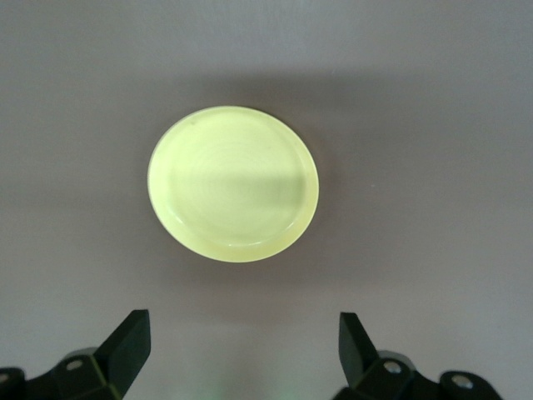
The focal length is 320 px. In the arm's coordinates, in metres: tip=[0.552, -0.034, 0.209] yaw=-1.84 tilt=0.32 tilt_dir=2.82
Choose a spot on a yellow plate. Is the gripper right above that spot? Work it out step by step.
Yellow plate: pixel (234, 178)
Where the gripper would land: (259, 173)
Error right in the picture ≈ -0.028 m
Error up in the picture ≈ -0.006 m
Picture right, in the arm's axes = (cos(yaw), sin(yaw)) = (cos(-1.84), sin(-1.84)) = (-0.266, -0.964)
Picture up, in the arm's axes = (-sin(yaw), cos(yaw)) = (0.964, -0.266)
Move = error right · picture right + error up · picture up = -0.028 · (-0.266, -0.964) + (-0.006) · (0.964, -0.266) = (0.002, 0.029) m
Goal = tip + move = (0.552, -0.034) + (0.002, 0.029) = (0.554, -0.005) m
Length of the move = √(0.002² + 0.029²) = 0.029 m
Lined up (within 0.02 m)? 0.029 ≥ 0.02, so no
